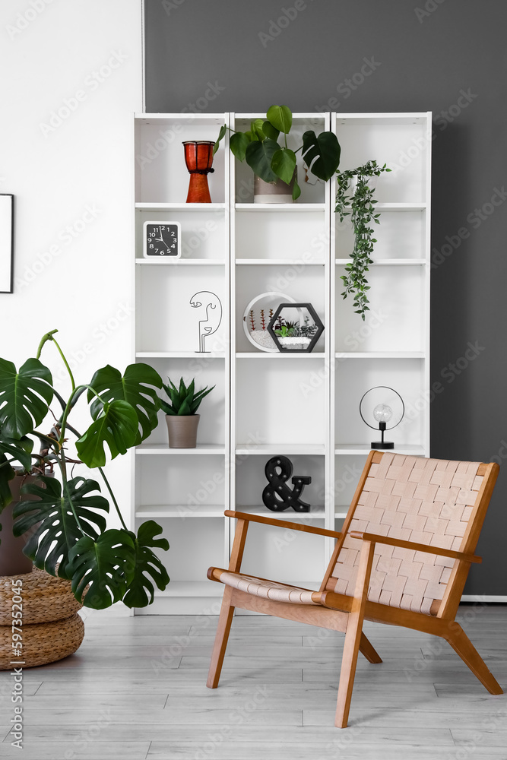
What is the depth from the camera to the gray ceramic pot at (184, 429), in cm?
328.9
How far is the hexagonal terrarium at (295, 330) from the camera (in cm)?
333.8
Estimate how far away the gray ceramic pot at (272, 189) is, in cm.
328.1
